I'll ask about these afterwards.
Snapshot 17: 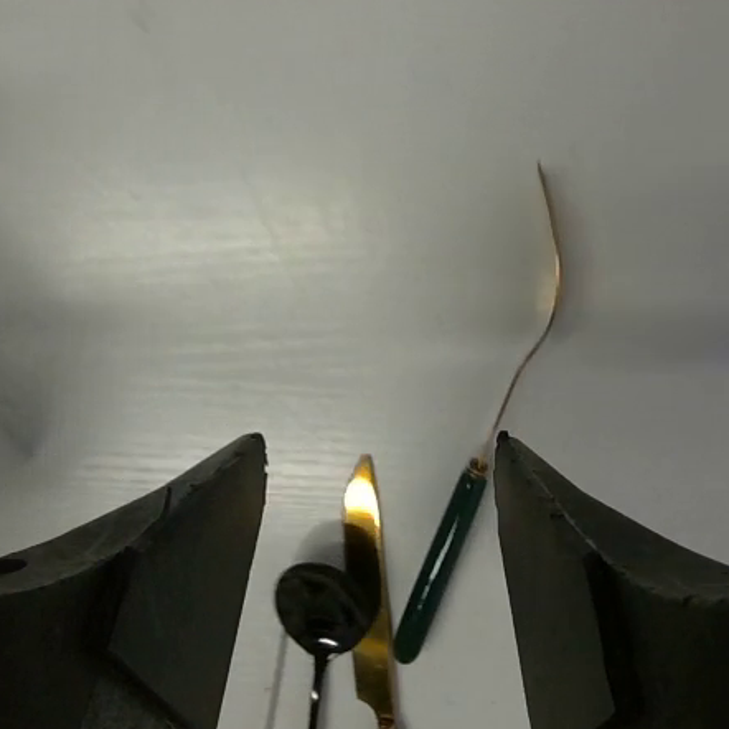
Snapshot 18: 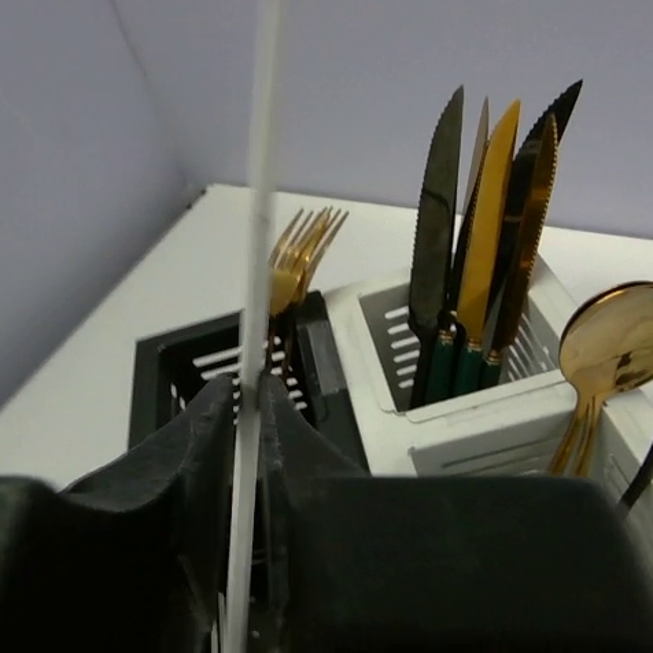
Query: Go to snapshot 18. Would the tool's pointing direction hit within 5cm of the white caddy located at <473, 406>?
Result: No.
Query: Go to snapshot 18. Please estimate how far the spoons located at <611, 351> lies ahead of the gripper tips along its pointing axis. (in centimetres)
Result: About 3.1cm.
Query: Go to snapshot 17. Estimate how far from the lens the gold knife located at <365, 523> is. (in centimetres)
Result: About 25.4cm.
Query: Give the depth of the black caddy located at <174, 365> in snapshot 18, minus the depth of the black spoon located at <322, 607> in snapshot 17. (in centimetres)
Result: 5.6cm.
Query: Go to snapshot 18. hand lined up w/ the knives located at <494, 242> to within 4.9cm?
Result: No.
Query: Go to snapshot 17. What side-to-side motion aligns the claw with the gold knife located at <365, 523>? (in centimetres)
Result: Left 0.9cm.
